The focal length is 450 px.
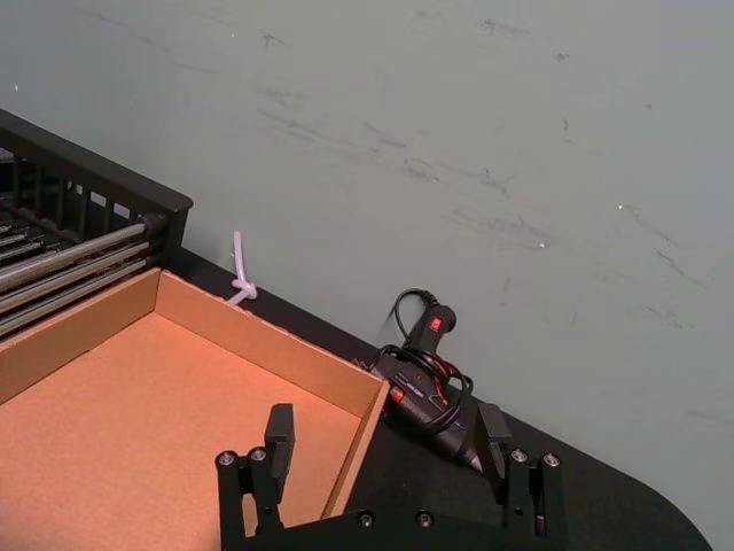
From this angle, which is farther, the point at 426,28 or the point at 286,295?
the point at 286,295

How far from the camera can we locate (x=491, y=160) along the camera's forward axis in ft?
1.160

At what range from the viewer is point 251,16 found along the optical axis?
373 mm

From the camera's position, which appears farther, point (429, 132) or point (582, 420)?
point (582, 420)

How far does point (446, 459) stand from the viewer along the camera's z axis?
0.339m

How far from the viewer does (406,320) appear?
42.5cm

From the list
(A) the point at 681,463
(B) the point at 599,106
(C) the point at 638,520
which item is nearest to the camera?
(B) the point at 599,106

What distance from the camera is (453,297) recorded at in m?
0.402

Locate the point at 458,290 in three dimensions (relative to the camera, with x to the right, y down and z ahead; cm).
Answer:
(7.8, 0.8, 39.9)

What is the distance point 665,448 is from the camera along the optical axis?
390mm

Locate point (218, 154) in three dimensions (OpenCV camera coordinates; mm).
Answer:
(-143, -121, 425)

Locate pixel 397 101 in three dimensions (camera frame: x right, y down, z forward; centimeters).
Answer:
(2.2, -14.5, 36.0)

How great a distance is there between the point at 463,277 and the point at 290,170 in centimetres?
18.2

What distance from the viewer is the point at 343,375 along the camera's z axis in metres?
0.336

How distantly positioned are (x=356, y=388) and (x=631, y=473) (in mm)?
276

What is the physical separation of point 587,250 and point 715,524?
11.00 inches

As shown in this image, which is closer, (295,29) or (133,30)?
(295,29)

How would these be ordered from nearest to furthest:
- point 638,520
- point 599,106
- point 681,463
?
point 599,106
point 638,520
point 681,463

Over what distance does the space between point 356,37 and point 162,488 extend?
13.39 inches

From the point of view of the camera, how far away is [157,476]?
0.247 meters

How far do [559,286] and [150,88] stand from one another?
1.354 ft

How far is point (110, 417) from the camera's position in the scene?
26.9 cm

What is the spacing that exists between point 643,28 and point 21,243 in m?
0.492
